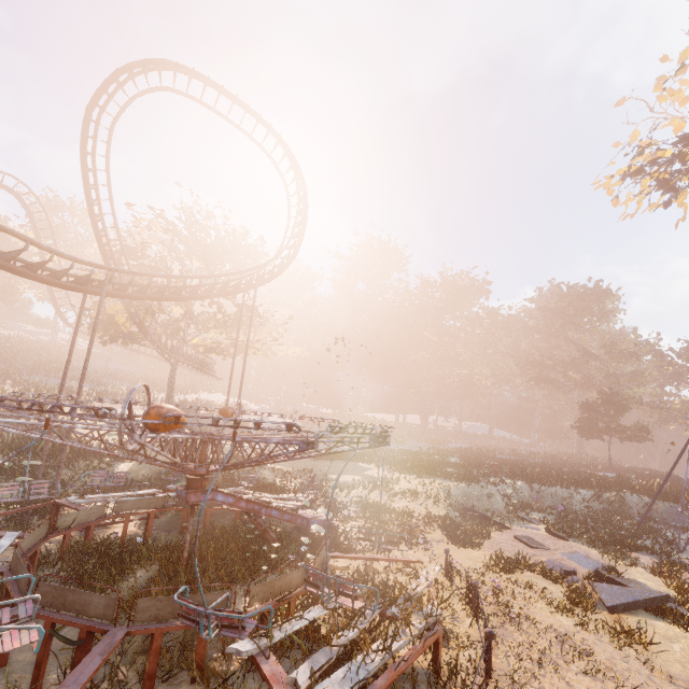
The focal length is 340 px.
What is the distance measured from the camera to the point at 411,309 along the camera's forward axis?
7244 centimetres

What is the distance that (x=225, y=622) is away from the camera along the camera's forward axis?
4.76 m

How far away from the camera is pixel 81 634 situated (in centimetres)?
536

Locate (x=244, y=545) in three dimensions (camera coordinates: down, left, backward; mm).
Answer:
(5901, 2927, -10125)

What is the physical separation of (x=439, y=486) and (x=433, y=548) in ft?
29.1

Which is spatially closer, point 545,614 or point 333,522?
point 545,614

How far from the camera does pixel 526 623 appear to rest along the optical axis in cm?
770

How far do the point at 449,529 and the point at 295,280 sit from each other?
54.0 m

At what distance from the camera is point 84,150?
19844 mm

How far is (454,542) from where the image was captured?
12.6 meters

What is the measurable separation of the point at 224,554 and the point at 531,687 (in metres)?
7.24

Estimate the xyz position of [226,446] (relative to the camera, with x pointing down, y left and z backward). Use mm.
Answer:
(8624, 9993, -29203)

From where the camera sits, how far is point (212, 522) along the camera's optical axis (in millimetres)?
11242

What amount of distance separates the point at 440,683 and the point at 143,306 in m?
28.0

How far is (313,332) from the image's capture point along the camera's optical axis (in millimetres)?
65250

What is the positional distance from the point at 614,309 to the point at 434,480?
48495 mm

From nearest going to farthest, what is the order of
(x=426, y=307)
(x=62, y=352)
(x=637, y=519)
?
(x=637, y=519) → (x=62, y=352) → (x=426, y=307)

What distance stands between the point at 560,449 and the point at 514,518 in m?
63.4

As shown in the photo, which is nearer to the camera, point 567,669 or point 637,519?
point 567,669

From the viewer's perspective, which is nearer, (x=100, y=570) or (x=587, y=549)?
(x=100, y=570)

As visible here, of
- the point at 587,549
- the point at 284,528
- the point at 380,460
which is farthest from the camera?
the point at 380,460

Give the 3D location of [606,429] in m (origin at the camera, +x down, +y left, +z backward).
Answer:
(8.95, -27.75, -36.47)

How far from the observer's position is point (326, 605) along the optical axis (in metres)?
6.34
